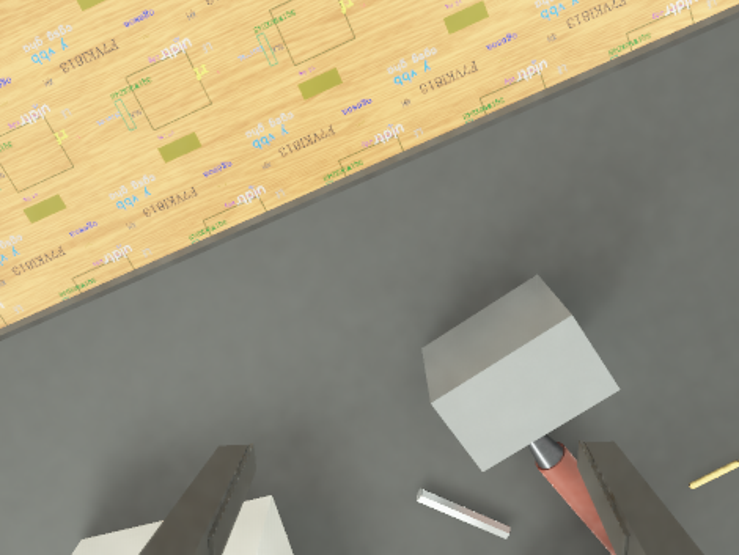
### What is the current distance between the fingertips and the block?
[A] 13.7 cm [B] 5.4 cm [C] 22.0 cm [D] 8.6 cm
[D] 8.6 cm

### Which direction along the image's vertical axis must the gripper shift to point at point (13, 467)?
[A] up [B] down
[B] down

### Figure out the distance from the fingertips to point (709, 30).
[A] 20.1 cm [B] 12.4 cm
[A] 20.1 cm

